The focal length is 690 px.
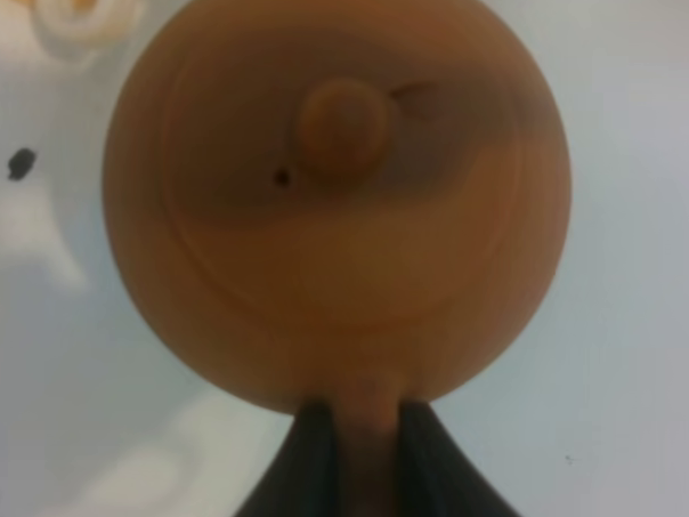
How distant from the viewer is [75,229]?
199 millimetres

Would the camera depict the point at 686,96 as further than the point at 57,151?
Yes

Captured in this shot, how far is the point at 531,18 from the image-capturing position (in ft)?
0.934

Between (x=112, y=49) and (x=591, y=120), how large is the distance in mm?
202

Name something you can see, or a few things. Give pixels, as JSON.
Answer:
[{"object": "brown teapot", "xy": [337, 200]}]

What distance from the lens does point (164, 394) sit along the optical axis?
0.810 feet

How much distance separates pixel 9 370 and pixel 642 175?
263 mm

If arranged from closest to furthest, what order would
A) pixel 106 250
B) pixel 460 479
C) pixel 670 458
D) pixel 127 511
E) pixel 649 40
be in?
pixel 460 479, pixel 106 250, pixel 127 511, pixel 649 40, pixel 670 458

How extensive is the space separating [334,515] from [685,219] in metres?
0.276

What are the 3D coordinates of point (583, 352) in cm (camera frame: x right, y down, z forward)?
(11.2, 4.4, 33.0)

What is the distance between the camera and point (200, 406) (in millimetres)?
265

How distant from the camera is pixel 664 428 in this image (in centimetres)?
35.1

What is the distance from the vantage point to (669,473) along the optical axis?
0.359 meters

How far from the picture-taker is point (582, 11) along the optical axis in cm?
28.9

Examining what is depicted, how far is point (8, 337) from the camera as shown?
0.190 m

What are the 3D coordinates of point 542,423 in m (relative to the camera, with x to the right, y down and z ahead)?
(0.095, 0.079, 0.336)

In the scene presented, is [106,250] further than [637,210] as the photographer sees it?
No
